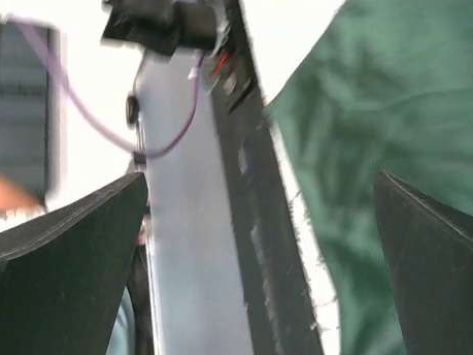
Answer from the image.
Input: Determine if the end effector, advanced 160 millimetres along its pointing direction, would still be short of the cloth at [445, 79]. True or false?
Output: false
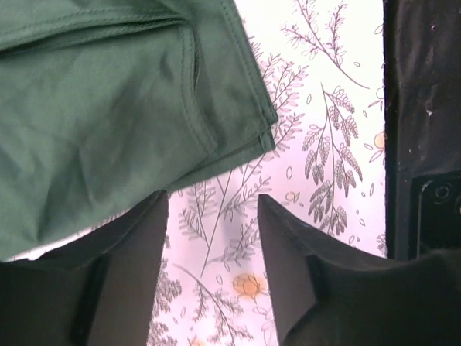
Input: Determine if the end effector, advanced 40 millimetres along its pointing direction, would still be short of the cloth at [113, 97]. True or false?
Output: true
